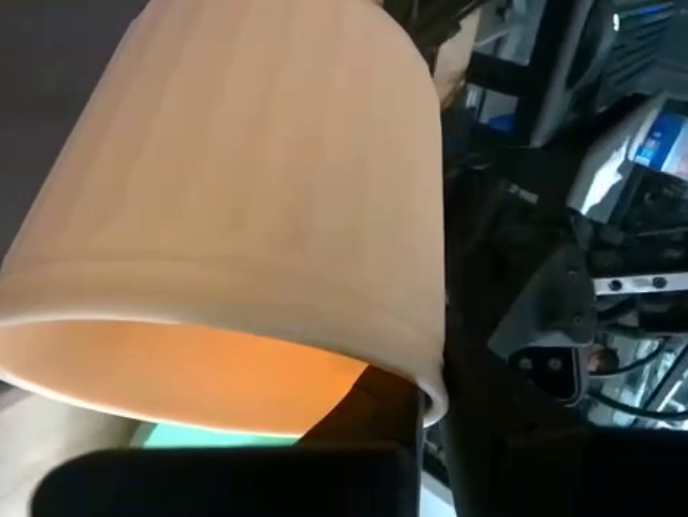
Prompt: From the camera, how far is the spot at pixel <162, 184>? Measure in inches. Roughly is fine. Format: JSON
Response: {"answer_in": 3}

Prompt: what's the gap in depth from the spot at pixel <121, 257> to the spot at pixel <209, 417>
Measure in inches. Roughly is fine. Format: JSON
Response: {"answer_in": 2}

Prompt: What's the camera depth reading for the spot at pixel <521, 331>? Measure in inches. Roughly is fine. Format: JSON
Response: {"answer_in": 9}

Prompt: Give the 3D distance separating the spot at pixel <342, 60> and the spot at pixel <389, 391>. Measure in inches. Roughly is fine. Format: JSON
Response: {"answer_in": 3}

